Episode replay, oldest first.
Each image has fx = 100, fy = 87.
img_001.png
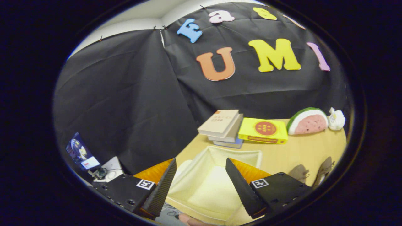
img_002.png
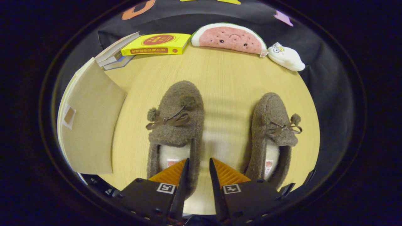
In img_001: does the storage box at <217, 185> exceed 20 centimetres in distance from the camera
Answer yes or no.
Yes.
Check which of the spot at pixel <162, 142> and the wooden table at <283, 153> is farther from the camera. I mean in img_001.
The spot at pixel <162, 142>.
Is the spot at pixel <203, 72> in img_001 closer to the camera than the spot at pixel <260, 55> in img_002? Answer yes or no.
No.
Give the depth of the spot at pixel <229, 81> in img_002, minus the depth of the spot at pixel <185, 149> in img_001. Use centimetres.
-34.0 centimetres.
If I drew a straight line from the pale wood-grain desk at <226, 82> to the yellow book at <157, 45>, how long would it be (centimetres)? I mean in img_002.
Around 29.3 centimetres.
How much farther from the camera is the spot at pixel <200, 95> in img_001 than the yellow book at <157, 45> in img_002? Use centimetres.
71.7 centimetres.
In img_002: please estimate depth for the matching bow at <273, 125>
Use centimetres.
Around 14.1 centimetres.
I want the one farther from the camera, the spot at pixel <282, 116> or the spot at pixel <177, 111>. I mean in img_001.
The spot at pixel <177, 111>.
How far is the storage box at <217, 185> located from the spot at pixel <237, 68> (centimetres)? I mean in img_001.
Around 86.9 centimetres.
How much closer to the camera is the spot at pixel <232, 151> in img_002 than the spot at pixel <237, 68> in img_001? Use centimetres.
52.1 centimetres.
